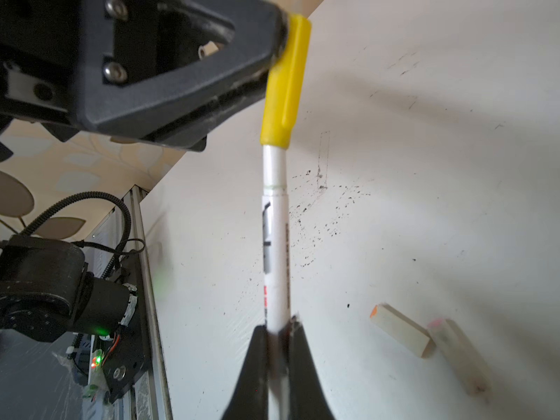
Give me the direct distance from the white pen at [274, 236] to the yellow pen cap at [284, 79].
=> 2.0 in
The white pen at [274, 236] further away than the surface at [304, 212]? Yes or no?
=> no
Given the surface at [74, 161] and the yellow pen cap at [284, 79], return the one closer to the camera.
=> the yellow pen cap at [284, 79]
Are the camera and the surface at [528, 57] separated by more than 17 in? Yes or no?
=> no
The surface at [329, 328] is how far from the camera?
=> 7.8 in
